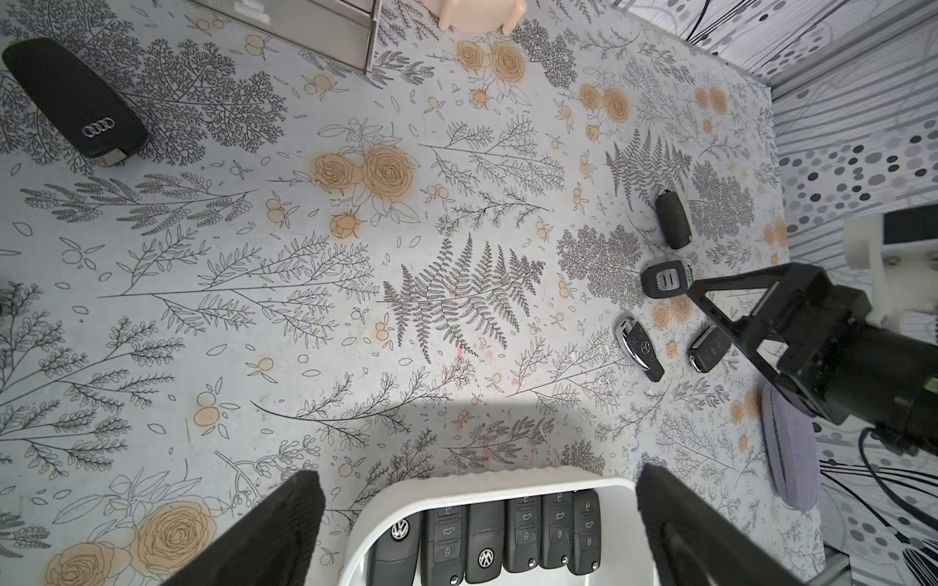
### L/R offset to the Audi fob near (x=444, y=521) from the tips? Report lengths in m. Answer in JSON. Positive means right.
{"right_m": -0.022}

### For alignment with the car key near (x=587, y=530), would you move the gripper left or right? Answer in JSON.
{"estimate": "right"}

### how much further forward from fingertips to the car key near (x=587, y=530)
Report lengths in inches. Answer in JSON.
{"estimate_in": 4.4}

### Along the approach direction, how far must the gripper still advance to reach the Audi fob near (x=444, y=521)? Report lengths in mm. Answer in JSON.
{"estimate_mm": 86}

